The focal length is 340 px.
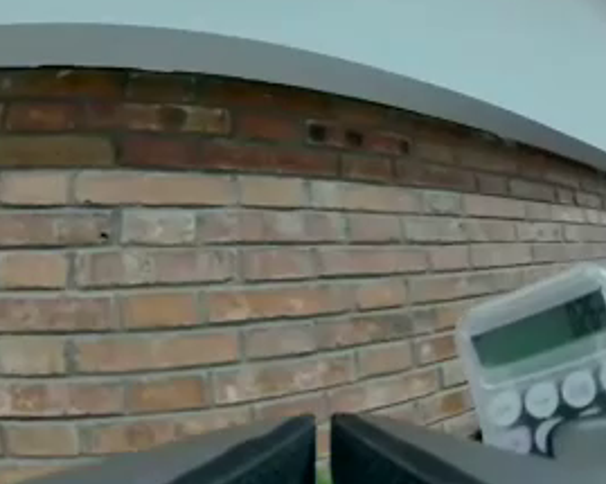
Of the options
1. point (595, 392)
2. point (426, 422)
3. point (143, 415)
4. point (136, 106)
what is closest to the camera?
point (595, 392)

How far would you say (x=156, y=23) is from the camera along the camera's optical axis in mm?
365

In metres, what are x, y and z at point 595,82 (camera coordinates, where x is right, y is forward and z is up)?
(0.950, 0.840, 0.536)

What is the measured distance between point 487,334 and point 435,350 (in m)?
0.489

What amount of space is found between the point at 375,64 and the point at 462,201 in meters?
0.361

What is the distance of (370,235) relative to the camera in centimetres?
58.7

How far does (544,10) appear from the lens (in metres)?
0.777

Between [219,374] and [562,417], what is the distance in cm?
42.8

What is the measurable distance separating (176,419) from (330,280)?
0.312 m

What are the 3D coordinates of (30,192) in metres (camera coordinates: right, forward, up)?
(-0.385, 0.409, 0.072)

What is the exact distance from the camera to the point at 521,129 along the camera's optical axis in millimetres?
671

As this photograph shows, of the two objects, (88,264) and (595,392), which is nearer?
(595,392)

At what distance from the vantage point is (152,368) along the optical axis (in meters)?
0.431

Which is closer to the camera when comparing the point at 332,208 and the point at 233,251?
the point at 233,251

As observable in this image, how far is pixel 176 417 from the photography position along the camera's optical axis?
16.93 inches

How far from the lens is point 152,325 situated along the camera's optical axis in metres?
0.442

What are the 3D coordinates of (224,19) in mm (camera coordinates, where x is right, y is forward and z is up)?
(-105, 397, 292)

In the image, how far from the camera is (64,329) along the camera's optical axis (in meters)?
0.400

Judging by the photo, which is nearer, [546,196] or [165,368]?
[165,368]

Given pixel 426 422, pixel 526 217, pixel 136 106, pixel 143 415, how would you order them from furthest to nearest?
pixel 526 217 → pixel 426 422 → pixel 136 106 → pixel 143 415

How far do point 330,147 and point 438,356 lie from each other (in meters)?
0.439

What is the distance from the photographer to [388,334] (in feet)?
1.858

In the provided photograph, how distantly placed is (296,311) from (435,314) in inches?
11.06
